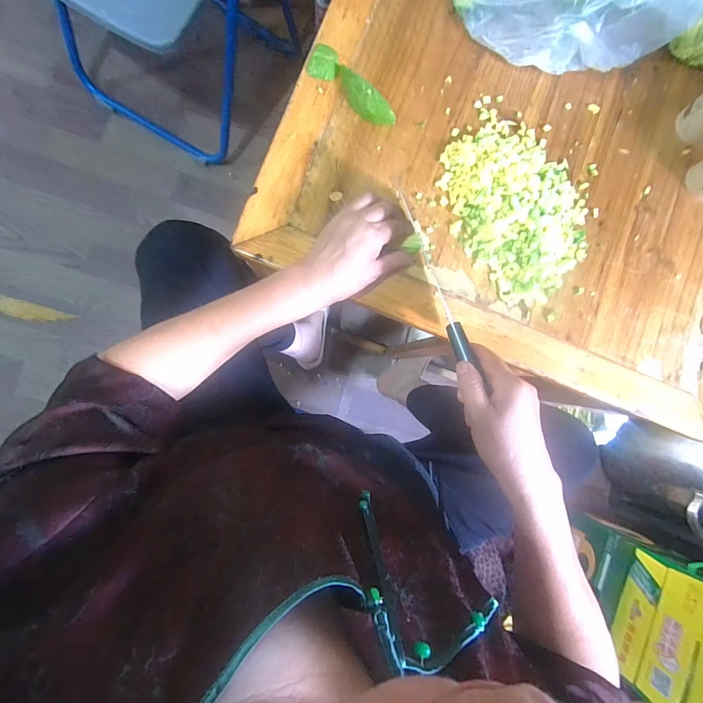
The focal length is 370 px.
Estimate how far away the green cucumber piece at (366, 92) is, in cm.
43.7
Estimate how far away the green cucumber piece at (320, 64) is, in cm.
44.5
